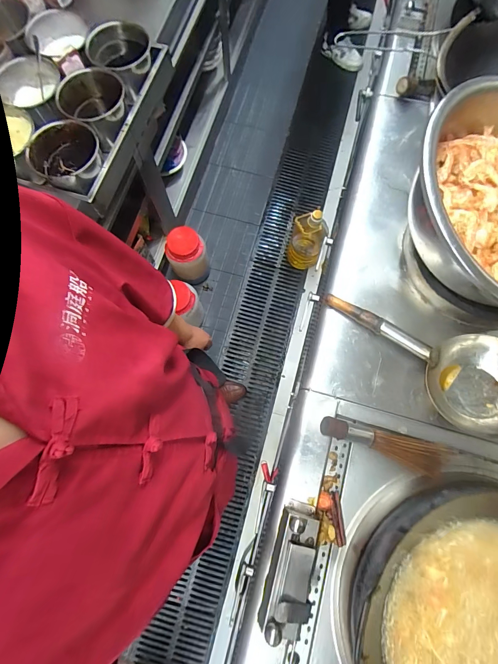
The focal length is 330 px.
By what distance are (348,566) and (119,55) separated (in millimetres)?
1390

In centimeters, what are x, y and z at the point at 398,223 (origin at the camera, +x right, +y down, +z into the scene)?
(38.2, -27.8, 83.8)

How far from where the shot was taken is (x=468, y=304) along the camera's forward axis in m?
0.687

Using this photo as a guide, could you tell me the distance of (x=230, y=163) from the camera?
1.857m

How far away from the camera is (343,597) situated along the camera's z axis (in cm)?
65.2

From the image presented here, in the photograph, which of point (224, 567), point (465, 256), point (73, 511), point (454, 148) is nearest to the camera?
point (73, 511)

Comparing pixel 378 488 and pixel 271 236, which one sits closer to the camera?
pixel 378 488

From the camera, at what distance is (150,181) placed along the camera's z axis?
1286mm

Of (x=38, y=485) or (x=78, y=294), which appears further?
(x=78, y=294)

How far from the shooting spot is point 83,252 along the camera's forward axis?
0.358 m

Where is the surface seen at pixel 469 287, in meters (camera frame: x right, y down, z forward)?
(0.425, -0.086, 0.633)

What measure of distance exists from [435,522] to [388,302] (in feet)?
1.530

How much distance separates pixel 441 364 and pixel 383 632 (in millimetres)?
494

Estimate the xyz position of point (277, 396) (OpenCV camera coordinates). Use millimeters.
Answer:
(130, 297, 1513)

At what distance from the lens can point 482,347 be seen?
2.184 ft

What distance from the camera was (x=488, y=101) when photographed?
66.5cm

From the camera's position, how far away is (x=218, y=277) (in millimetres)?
1644

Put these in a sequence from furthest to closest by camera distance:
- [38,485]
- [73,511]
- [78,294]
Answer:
[78,294] > [73,511] > [38,485]

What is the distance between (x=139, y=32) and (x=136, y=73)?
4.23 inches

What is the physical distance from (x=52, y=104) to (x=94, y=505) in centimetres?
99.7

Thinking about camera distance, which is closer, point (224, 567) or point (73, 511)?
point (73, 511)

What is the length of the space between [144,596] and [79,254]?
1.107 ft

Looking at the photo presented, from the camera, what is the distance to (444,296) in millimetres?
708
